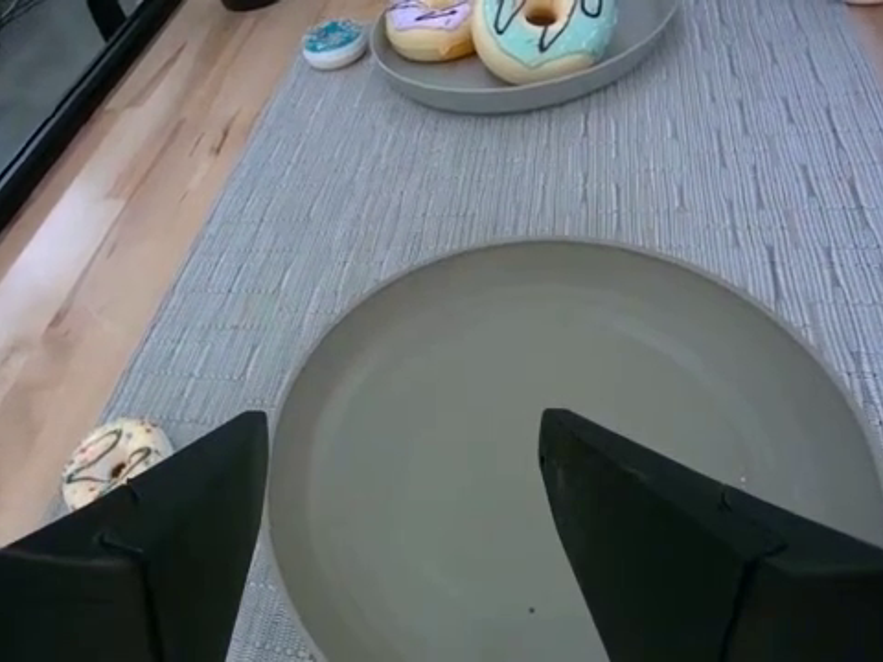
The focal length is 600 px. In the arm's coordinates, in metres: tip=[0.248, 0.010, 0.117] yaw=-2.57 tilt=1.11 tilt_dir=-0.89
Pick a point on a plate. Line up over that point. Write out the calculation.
Plate: at (523, 328)
Spot straight below the gripper: (459, 633)
Error right in the image ≈ 0.043 m
Error up in the image ≈ 0.120 m
Image right, in the arm's axes = (cos(yaw), sin(yaw)) = (cos(-2.57), sin(-2.57)) = (-0.841, -0.541)
Image up, in the arm's axes = (-sin(yaw), cos(yaw)) = (0.541, -0.841)
Move = error right * image right + error up * image up = 0.043 * (-0.841, -0.541) + 0.120 * (0.541, -0.841) = (0.029, -0.124) m
New position = tip + move = (0.248, 0.010) + (0.029, -0.124) = (0.277, -0.114) m
Distance to move = sqrt(0.029^2 + (-0.124)^2) = 0.127 m
Lined up before moving (within 0.02 m)? 0.127 >= 0.02, so no
